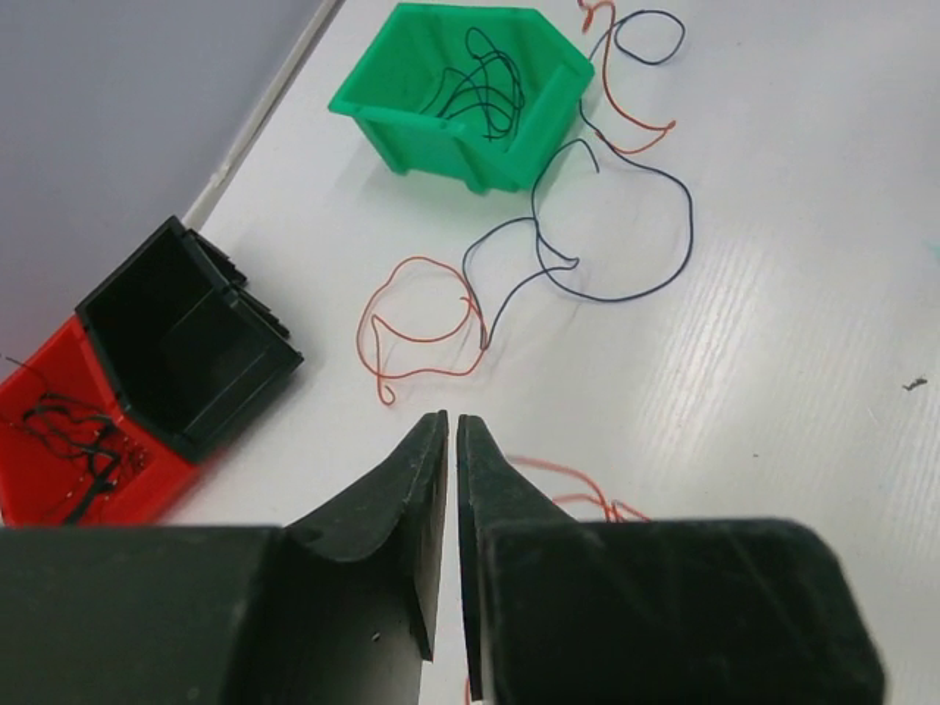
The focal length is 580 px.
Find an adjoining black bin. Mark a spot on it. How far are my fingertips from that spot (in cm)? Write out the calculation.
Where the fingertips would meet: pixel (451, 423), depth ≈ 14.9 cm
Adjoining black bin: pixel (194, 353), depth ≈ 52.6 cm
Ahead = object depth − fingertip depth = 52.6 − 14.9 = 37.7 cm
Right of the fingertips ≈ -25.2 cm
Down from the fingertips ≈ -2.3 cm
Total distance = √(ahead² + right² + down²) = √(37.7² + (-25.2)² + (-2.3)²) = 45.4 cm
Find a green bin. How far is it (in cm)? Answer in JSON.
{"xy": [422, 43], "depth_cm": 50.6}
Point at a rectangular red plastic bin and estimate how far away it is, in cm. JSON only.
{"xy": [37, 481], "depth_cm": 45.7}
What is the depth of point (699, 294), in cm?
37.8
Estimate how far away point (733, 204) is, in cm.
39.4
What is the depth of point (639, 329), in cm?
38.5
